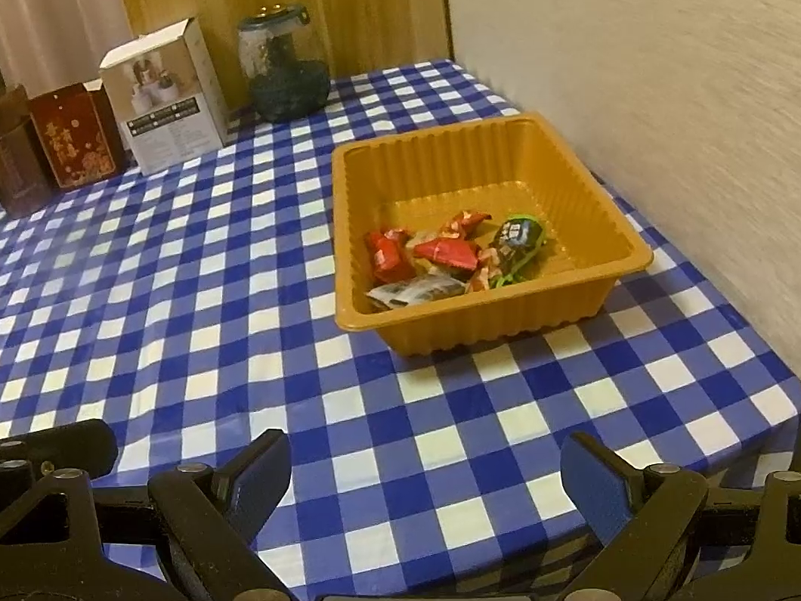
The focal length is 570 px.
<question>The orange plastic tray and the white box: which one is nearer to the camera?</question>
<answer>orange plastic tray</answer>
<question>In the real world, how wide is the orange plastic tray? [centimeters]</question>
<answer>21.6</answer>
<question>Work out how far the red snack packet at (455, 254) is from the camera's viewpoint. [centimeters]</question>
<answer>43.6</answer>
